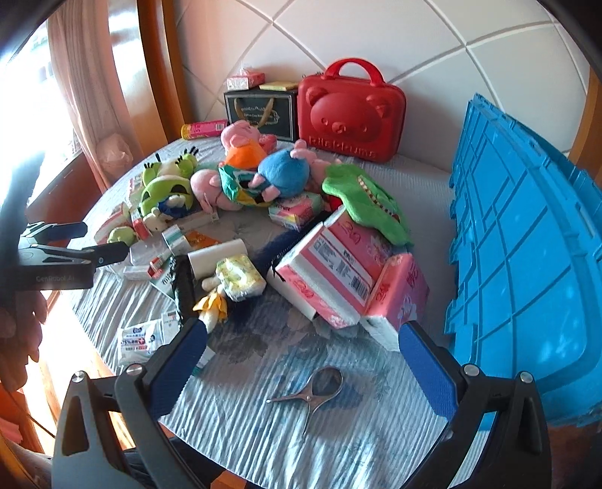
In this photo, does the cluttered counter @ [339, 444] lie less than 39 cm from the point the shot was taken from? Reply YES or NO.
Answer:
YES
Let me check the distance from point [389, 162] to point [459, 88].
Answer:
35.0 cm
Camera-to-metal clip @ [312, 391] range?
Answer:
27.1 cm
